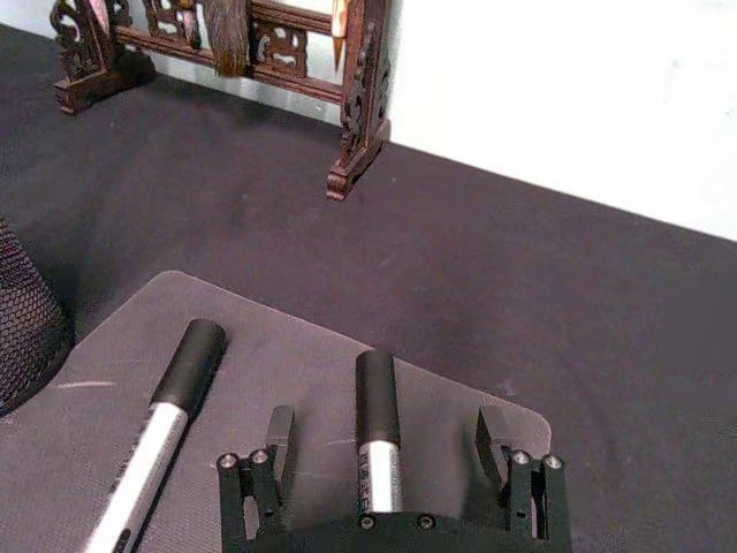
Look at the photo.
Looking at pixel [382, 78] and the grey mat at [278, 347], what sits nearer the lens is the grey mat at [278, 347].
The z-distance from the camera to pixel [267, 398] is 216 mm.
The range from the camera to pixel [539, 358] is 247 mm.
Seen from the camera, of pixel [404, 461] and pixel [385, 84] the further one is pixel [385, 84].
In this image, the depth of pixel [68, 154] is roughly 346 mm.
